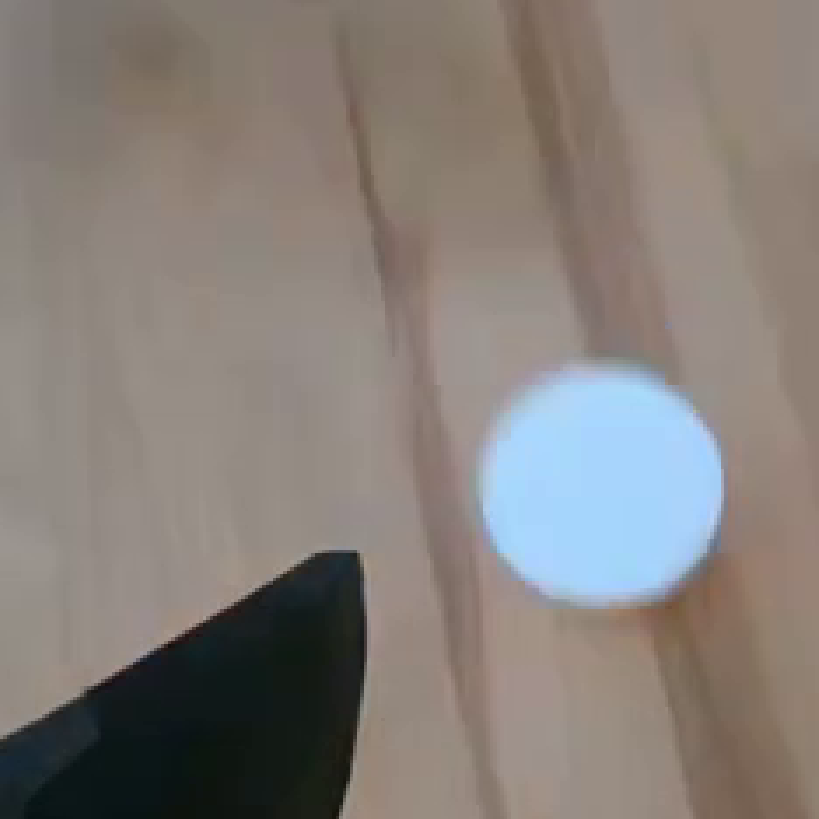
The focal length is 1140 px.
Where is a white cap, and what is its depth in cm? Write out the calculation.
Position in the image: (603, 467)
Opposite edges: (602, 362), (602, 607)
Apparent span = 607 - 362 = 245 px
Actual span ~ 4.6 cm
Depth = focal length * actual span / apparent span = 1140 * 4.6 / 245 = 21.4 cm
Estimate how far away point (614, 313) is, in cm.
29.1
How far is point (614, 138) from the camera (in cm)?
30.5
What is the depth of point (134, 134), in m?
0.321
